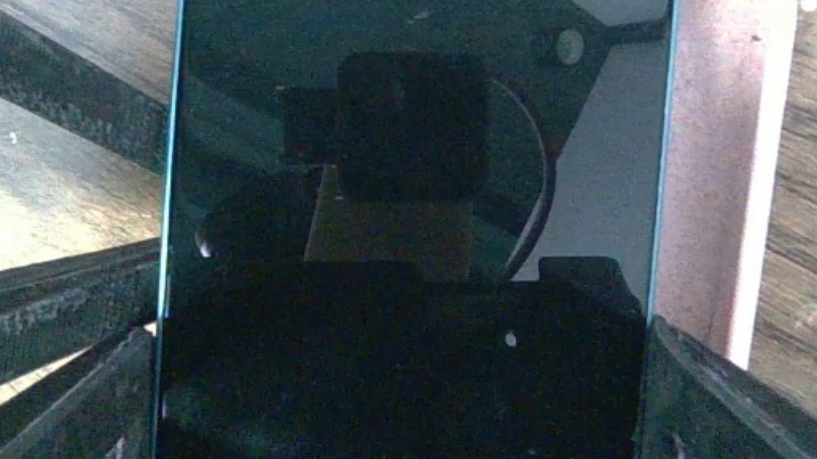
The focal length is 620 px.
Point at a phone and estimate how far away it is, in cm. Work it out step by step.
Location: (426, 47)
Endpoints: (168, 165), (657, 203)
Size in the image = sqrt((657 - 168)^2 + (203 - 165)^2) = 490 px
Actual size ≈ 7.2 cm
Depth = focal length * actual size / size in the image = 620 * 7.2 / 490 = 9.1 cm
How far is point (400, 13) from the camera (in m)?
0.091
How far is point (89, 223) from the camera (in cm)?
14.7
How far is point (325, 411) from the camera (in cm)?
8.9
